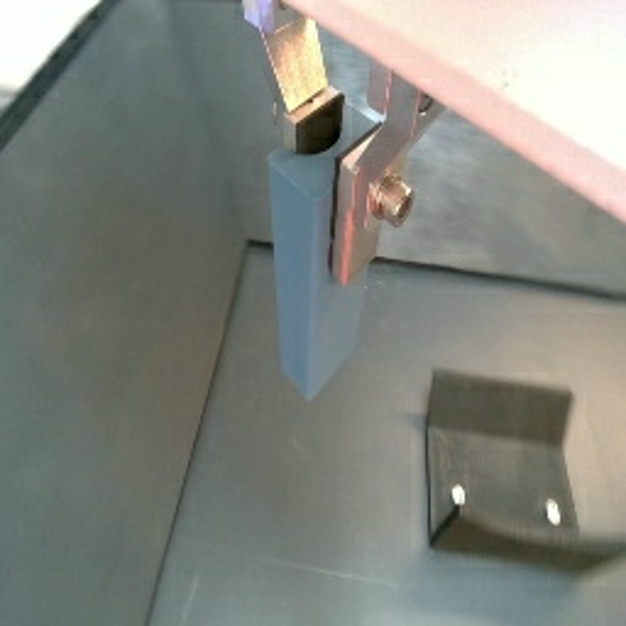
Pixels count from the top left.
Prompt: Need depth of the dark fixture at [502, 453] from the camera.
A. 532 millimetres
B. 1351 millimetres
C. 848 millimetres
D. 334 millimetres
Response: D

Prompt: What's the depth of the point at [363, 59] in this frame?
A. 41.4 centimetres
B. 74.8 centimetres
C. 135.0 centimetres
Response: A

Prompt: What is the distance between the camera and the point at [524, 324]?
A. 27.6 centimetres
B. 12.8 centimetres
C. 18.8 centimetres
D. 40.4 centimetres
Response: D

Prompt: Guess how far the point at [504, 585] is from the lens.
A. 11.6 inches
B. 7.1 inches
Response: A

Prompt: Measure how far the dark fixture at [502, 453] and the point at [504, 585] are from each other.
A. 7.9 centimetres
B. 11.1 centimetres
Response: A

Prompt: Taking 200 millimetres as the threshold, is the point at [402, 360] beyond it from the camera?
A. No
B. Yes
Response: B

